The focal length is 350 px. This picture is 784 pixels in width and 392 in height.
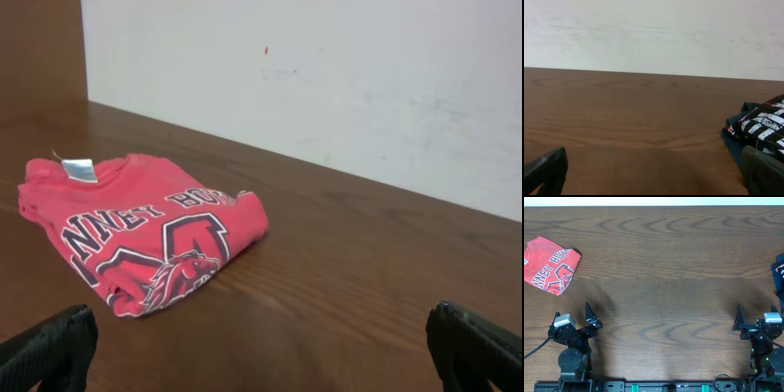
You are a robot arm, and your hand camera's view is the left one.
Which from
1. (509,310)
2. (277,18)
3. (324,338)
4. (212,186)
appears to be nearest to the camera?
(324,338)

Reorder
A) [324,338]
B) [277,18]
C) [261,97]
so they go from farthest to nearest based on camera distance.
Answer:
[261,97] → [277,18] → [324,338]

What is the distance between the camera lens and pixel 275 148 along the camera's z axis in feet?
2.17

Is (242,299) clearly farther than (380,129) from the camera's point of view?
No

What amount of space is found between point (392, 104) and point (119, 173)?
0.42 meters

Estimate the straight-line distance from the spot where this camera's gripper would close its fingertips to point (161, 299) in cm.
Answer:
23.3

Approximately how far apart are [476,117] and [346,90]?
20.0 centimetres

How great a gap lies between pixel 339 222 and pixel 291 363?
0.784 ft

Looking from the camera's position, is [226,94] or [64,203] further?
[226,94]

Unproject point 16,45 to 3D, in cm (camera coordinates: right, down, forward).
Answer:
(-39.6, -24.4, 57.0)

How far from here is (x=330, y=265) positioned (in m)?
0.41

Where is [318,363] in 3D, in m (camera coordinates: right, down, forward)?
(0.047, 0.138, 0.290)

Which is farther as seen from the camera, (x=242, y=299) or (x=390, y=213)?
(x=390, y=213)

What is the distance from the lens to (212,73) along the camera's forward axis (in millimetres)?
641

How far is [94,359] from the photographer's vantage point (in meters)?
0.26

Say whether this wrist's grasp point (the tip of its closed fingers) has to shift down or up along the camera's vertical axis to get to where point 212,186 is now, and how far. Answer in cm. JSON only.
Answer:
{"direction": "up", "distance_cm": 4.8}

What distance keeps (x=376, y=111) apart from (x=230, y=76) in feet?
0.85

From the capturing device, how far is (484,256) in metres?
0.46

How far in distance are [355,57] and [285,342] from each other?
1.456ft

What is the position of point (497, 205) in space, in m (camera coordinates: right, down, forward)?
(0.392, 0.015, 0.578)

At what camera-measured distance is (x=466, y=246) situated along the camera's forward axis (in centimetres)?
47.7

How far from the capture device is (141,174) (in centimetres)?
45.8

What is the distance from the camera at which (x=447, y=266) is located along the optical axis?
43.1cm

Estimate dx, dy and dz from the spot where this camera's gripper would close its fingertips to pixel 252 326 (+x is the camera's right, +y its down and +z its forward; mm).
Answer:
(-8, 82, 217)

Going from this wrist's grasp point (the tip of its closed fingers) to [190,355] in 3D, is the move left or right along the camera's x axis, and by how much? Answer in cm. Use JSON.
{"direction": "left", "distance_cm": 5.5}

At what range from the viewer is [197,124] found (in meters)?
0.69

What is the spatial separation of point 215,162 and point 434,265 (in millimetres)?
358
